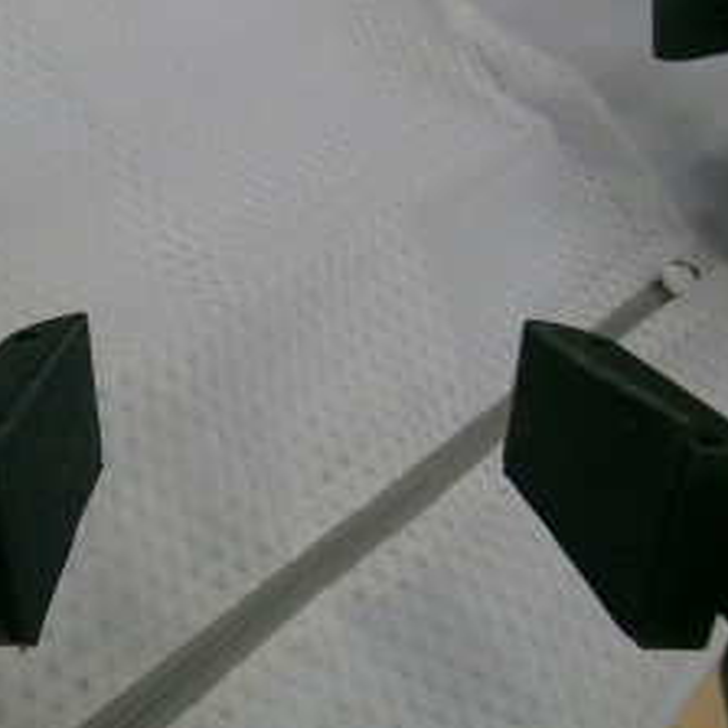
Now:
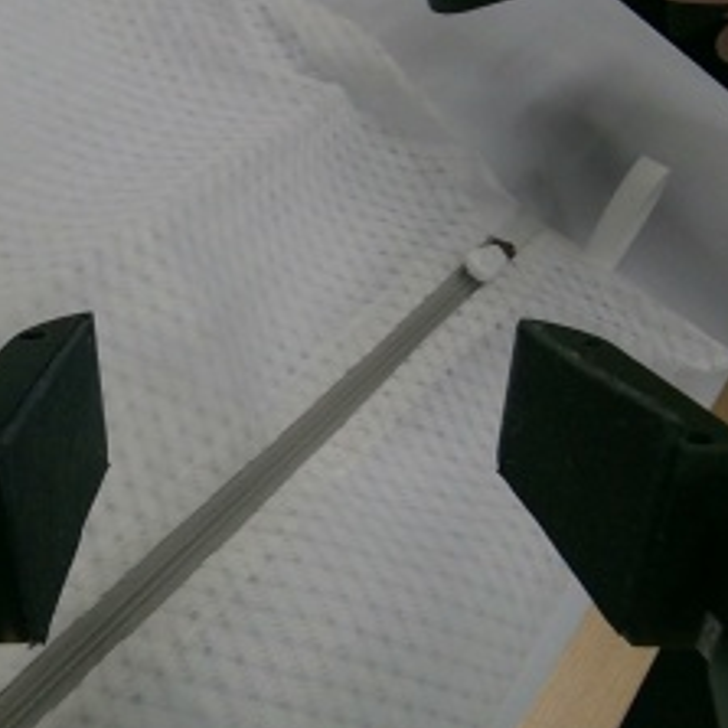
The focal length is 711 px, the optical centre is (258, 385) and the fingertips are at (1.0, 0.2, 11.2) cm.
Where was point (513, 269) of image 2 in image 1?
[700, 288]
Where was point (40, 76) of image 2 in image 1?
[300, 83]
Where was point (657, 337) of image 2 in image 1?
out of view
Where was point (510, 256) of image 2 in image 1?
[697, 277]
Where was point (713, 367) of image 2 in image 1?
out of view
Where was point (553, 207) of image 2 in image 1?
[724, 246]
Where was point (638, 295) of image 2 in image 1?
out of view
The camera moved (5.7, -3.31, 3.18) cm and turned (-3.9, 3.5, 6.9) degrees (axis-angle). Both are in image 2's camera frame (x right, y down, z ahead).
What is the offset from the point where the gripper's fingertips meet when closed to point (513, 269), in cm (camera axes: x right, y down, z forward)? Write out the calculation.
Same point in image 1: (700, 288)
Lens distortion: small
With the camera's turn undone = (700, 288) rotated by (3.9, -3.5, -6.9) degrees = (630, 193)
Shift in x = 630 − 513 = 117 px
Pixels from centre = 630 − 258 = 372 px
Depth = (focal length × move right − pixels from centre × move ahead) / shift = (711 × 5.7 − 372 × 3.18) / 117 = (4052.7 − 1182.96) / 117 = 2869.74 / 117 = 24.5 cm
Right of the camera = (x − centre x) × depth / focal length = (513 − 258) × 24.5 / 711 = 8.8 cm
Down from the camera = (y − centre y) × depth / focal length = (269 − 385) × 24.5 / 711 = -4.0 cm
Offset = (right, down, depth) − fingertips = (8.8, -4.0, 24.5) − (1.0, 0.2, 11.2) = (7.8, -4.2, 13.3) cm
Between the fingers? no
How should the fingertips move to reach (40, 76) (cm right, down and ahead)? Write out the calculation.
Same point in image 1: (300, 83)
Lens distortion: small
With the camera's turn undone = (300, 83) rotated by (3.9, -3.5, -6.9) degrees = (217, 24)
Shift in x = 217 − 40 = 177 px
Pixels from centre = 217 − 258 = -41 px
Depth = (focal length × move right − pixels from centre × move ahead) / shift = (711 × 5.7 − (-41) × 3.18) / 177 = (4052.7 − (-130.38)) / 177 = 4183.08 / 177 = 23.6 cm
Right of the camera = (x − centre x) × depth / focal length = (40 − 258) × 23.6 / 711 = -7.2 cm
Down from the camera = (y − centre y) × depth / focal length = (76 − 385) × 23.6 / 711 = -10.3 cm
Offset = (right, down, depth) − fingertips = (-7.2, -10.3, 23.6) − (1.0, 0.2, 11.2) = (-8.2, -10.5, 12.4) cm
Between the fingers? no
